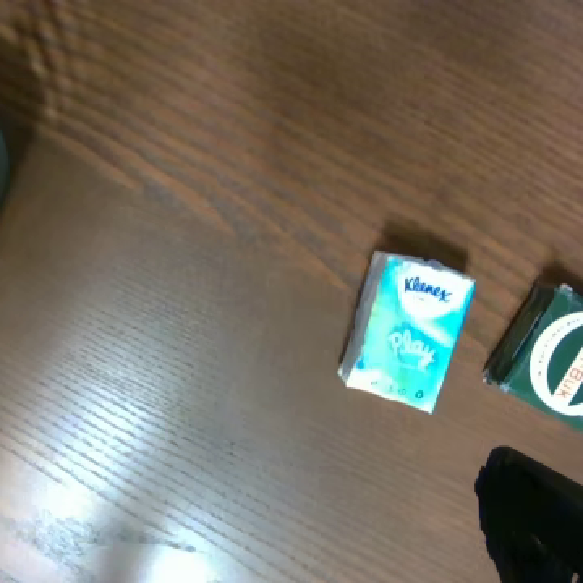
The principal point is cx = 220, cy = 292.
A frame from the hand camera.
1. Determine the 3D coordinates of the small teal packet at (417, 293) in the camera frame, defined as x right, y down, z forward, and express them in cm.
[10.2, 0.1, 27.4]
